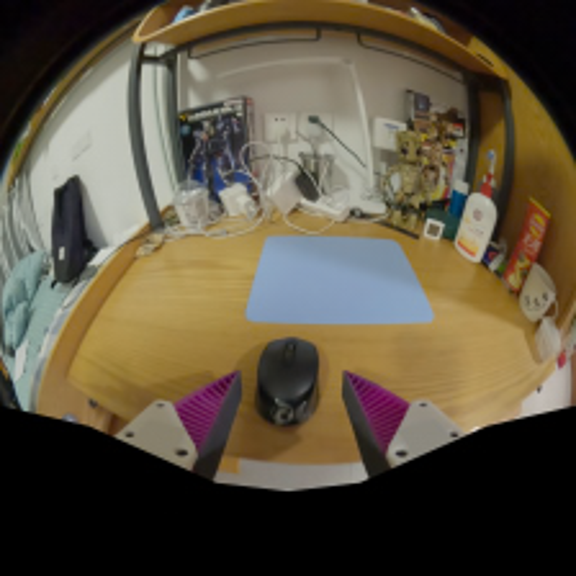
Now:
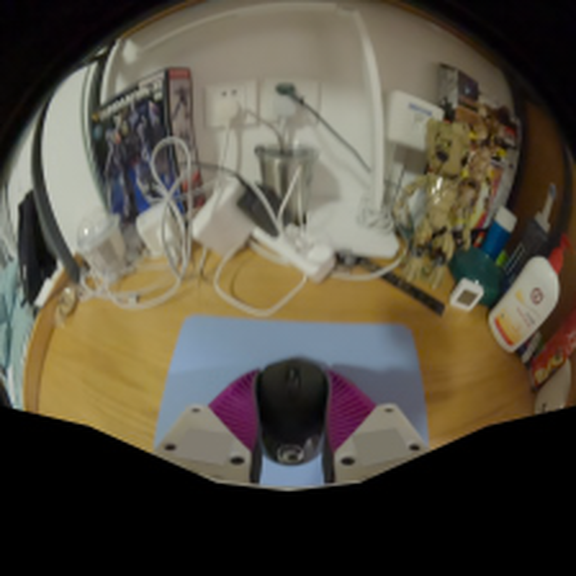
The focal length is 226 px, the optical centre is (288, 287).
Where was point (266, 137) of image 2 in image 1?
[304, 147]
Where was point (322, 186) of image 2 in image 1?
[337, 179]
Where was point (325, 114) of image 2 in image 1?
[337, 133]
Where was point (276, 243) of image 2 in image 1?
[315, 204]
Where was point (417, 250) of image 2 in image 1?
[397, 207]
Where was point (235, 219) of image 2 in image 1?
[292, 190]
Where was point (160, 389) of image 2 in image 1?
[255, 265]
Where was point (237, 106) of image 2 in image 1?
[285, 128]
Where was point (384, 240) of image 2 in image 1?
[377, 205]
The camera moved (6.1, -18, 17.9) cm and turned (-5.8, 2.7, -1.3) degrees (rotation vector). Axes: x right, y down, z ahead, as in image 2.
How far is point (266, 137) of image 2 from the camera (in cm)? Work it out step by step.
Match in image 1: (304, 147)
Lens distortion: too large to triangulate
Depth ≈ 31.0 cm
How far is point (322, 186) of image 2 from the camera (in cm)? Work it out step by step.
Match in image 1: (337, 179)
Lens distortion: too large to triangulate
Depth ≈ 37.4 cm
